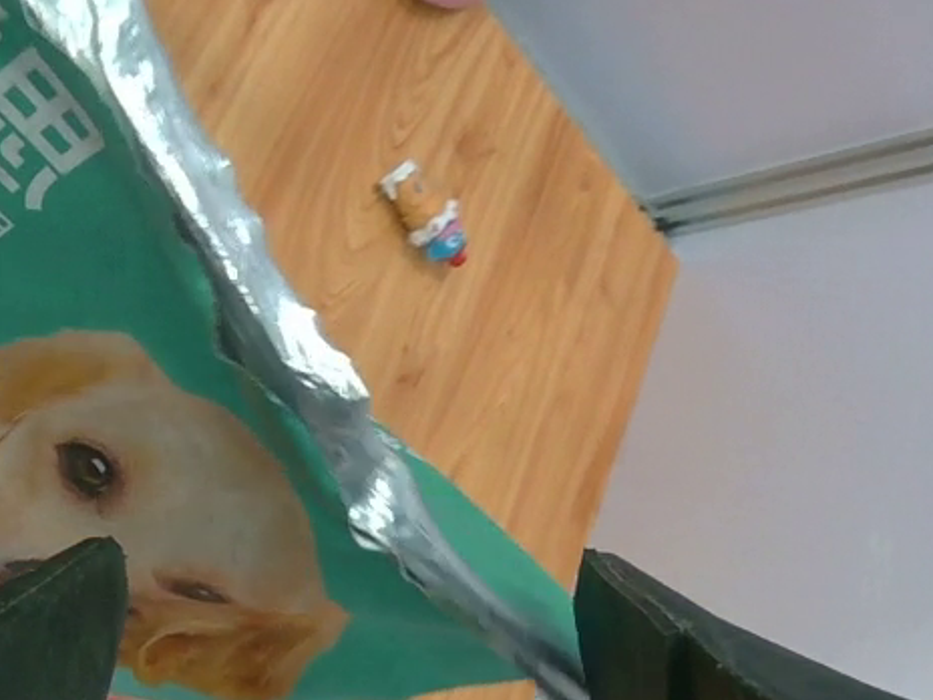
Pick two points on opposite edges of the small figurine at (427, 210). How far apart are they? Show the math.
Real size ~ 7.7 cm
Edges: (401, 163), (458, 265)
Apparent size = sqrt((458 - 401)**2 + (265 - 163)**2) = 117 px
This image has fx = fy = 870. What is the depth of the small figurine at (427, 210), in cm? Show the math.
Depth = focal length * real size / apparent size = 870 * 7.7 / 117 = 57.3 cm
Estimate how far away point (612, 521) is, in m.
0.728
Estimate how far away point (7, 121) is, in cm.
12.3
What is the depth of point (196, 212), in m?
0.108
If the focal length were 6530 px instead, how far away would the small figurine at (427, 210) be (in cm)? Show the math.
Depth = focal length * real size / apparent size = 6530 * 7.7 / 117 = 429.8 cm
